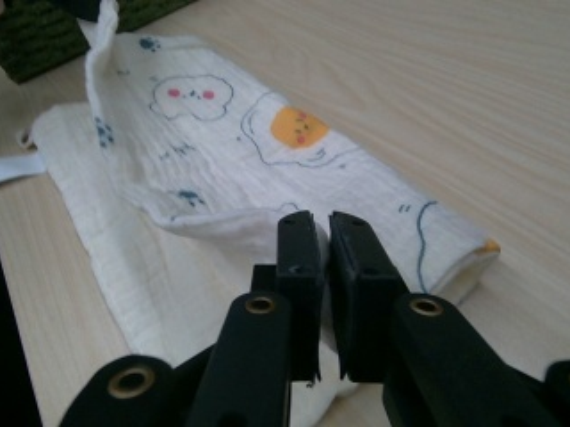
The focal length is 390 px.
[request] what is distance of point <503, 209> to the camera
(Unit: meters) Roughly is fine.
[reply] 0.19
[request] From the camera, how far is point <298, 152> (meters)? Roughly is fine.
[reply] 0.22
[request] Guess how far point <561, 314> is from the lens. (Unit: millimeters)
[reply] 156
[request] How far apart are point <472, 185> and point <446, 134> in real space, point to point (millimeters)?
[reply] 42
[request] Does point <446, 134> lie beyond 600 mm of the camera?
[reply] No
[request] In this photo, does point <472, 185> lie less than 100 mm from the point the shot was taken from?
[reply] No
